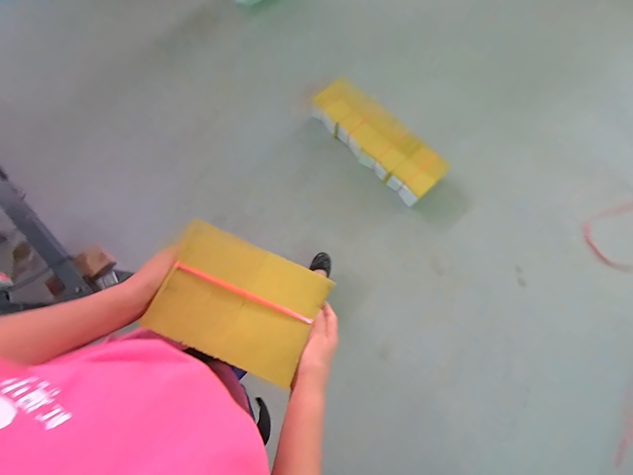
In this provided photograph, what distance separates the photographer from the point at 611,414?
121.3 cm

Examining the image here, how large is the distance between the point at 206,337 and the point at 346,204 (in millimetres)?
982

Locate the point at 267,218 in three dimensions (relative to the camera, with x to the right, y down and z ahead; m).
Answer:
(-0.212, -0.082, 1.290)

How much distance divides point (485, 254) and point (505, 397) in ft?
1.905

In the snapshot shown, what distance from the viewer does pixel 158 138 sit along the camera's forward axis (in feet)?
4.807

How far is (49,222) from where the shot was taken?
1427mm

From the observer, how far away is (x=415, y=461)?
121.0 centimetres

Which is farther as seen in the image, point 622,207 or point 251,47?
point 251,47

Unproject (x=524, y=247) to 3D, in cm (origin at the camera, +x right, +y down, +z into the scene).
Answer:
(90.0, 4.5, 128.5)

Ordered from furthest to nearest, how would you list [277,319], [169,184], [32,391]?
[169,184]
[277,319]
[32,391]

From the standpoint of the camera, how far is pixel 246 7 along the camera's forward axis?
148.7 centimetres

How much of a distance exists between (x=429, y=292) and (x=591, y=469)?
2.991 feet

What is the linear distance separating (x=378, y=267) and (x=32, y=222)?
1.461m

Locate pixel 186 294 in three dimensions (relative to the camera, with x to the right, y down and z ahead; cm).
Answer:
(-18.0, 7.9, 41.1)

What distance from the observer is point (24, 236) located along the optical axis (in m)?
1.223

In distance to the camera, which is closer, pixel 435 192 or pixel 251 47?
pixel 435 192

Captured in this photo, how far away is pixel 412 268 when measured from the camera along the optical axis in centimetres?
136.2

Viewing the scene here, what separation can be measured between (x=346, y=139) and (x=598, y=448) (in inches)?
64.22

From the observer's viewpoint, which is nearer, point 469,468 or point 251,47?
point 469,468

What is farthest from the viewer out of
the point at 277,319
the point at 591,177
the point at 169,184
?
the point at 169,184

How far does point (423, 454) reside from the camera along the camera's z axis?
1.211 metres

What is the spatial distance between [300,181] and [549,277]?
1115mm

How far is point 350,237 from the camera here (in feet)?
4.358
